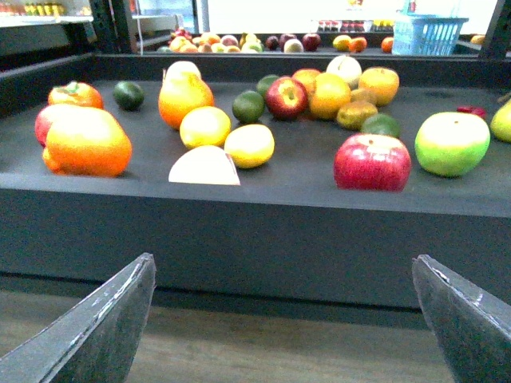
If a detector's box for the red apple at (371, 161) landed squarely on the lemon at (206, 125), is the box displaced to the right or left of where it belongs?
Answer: left
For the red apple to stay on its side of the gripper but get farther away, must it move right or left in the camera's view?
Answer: right
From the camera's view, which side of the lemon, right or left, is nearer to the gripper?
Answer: right
